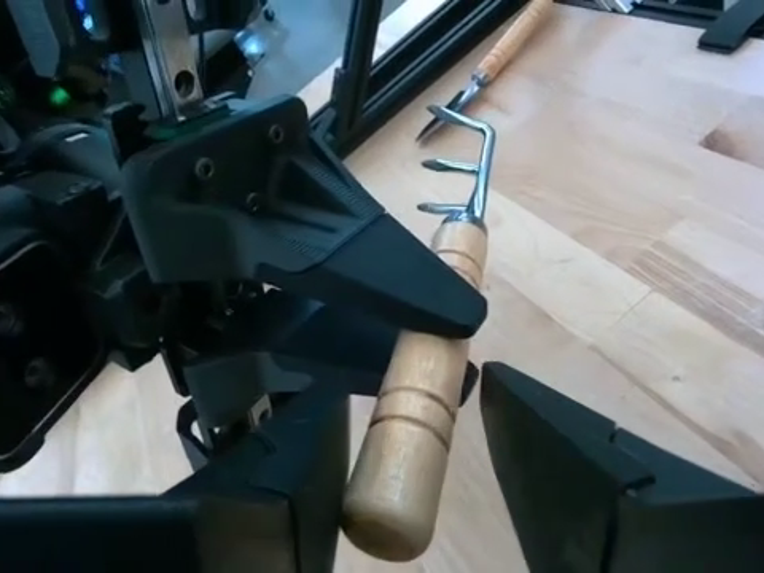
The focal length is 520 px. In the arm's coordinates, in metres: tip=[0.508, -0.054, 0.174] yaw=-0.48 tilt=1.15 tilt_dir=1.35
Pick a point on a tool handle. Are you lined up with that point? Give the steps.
Tool handle: at (393, 491)
Going straight down, the gripper lands at: (411, 381)
Gap right in the picture ≈ 0.002 m
Gap up in the picture ≈ -0.027 m
Picture right, in the arm's axes = (cos(yaw), sin(yaw)) = (cos(-0.48), sin(-0.48)) = (0.887, -0.462)
Picture up, in the arm's axes = (-sin(yaw), cos(yaw)) = (0.462, 0.887)
Move = gap right × picture right + gap up × picture up = 0.002 × (0.887, -0.462) + (-0.027) × (0.462, 0.887) = (-0.011, -0.025) m
Target = tip + move = (0.508, -0.054) + (-0.011, -0.025) = (0.497, -0.079) m
Distance to move = √((-0.011)² + (-0.025)²) = 0.027 m
Lined up (within 0.02 m)? 0.027 ≥ 0.02, so no
